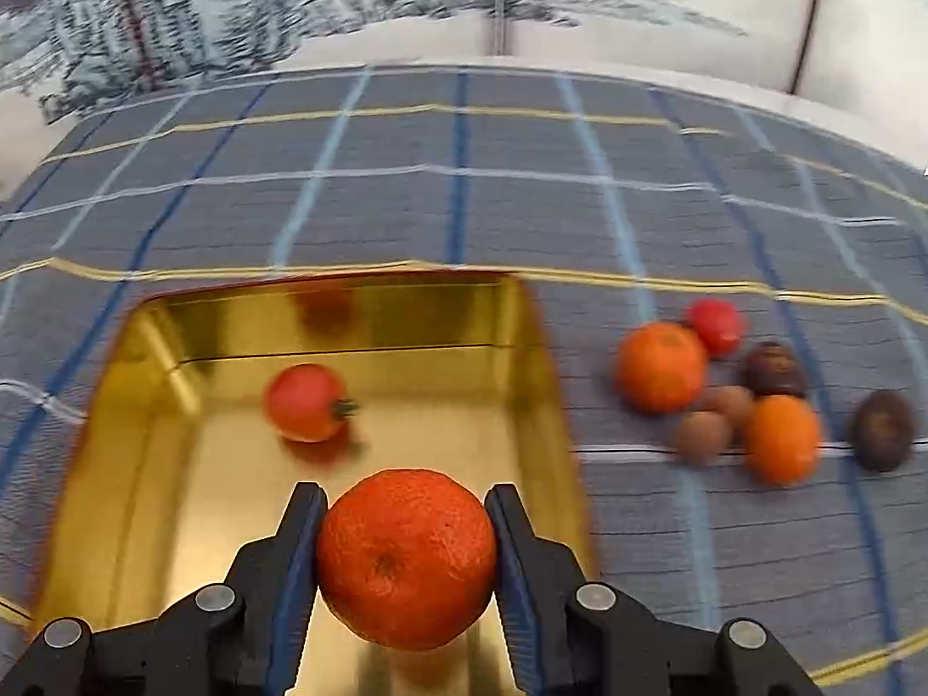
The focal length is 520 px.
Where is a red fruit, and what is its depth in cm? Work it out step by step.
Pixel: (308, 406)
Edges: (271, 422), (344, 385)
Size in the image = √((344 − 271)² + (422 − 385)²) = 82 px
Actual size ≈ 3.3 cm
Distance from the camera = focal length × actual size / size in the image = 520 × 3.3 / 82 = 20.9 cm
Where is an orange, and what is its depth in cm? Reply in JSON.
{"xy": [407, 541], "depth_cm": 9.2}
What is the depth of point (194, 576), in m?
0.184
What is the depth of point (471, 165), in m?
0.357
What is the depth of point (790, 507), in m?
0.182
